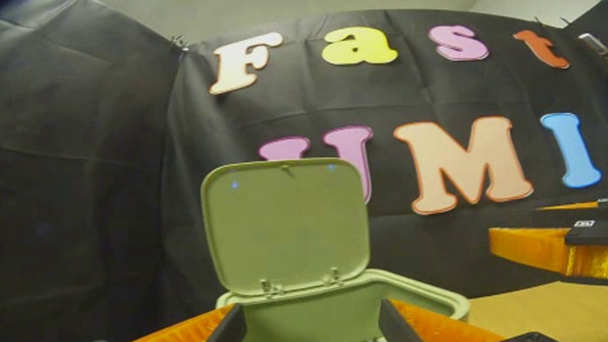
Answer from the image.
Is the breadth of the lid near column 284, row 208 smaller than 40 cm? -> yes
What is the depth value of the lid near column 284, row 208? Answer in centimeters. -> 31.5 cm
